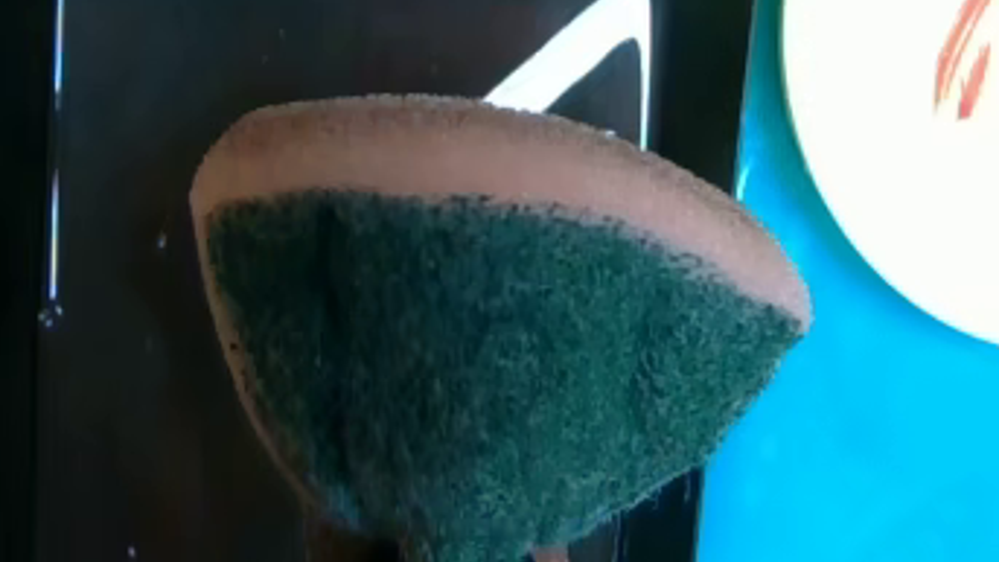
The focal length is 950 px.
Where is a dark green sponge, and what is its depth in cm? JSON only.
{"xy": [505, 362], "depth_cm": 7.6}
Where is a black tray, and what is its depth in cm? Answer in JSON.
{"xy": [77, 380], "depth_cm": 26.5}
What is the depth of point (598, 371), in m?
0.077
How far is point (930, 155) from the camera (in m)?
0.283
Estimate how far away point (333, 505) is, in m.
0.081
